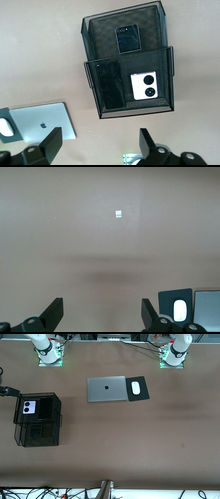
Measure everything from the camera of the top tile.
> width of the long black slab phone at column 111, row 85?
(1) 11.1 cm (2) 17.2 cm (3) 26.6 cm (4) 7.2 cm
4
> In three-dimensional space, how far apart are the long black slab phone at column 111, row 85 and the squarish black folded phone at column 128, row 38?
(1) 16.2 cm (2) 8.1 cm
1
